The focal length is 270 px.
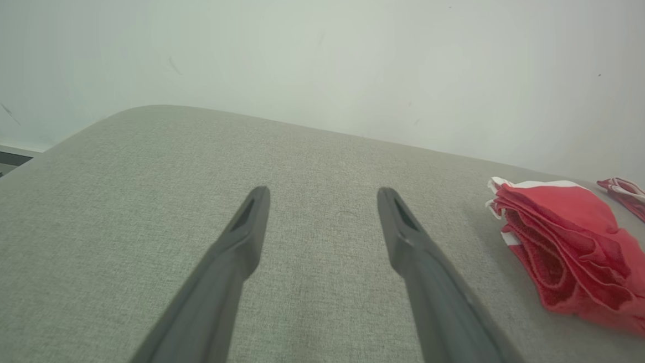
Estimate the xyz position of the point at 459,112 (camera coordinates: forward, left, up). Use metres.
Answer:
(0.657, -0.333, 0.169)

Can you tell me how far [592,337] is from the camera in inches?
8.64

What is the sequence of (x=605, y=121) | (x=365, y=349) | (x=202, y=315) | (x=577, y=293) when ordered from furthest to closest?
1. (x=605, y=121)
2. (x=577, y=293)
3. (x=365, y=349)
4. (x=202, y=315)

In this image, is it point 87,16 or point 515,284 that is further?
point 87,16

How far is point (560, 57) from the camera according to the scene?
0.595 metres

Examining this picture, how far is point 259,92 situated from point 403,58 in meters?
0.333

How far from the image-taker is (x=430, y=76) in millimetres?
614

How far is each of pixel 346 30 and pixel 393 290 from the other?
0.536 meters

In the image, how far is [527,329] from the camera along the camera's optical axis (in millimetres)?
214

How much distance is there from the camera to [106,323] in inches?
6.24

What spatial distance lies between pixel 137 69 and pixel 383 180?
0.616 m

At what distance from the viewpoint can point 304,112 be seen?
2.140 feet

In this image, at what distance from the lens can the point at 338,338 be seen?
18.3 centimetres

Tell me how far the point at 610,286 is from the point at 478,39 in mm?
555

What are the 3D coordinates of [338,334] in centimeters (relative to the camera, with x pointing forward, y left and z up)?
(18.5, -1.1, -10.8)

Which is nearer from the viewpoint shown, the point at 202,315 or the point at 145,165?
the point at 202,315

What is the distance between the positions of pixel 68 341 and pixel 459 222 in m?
0.346

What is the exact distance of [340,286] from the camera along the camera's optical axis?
21.2 cm

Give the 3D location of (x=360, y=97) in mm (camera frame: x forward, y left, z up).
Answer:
(636, -89, 199)

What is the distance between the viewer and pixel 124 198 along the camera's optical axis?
0.243m

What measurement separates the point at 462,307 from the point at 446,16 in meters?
0.656

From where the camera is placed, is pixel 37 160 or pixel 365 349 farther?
pixel 37 160

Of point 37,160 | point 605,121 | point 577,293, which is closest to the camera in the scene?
point 577,293
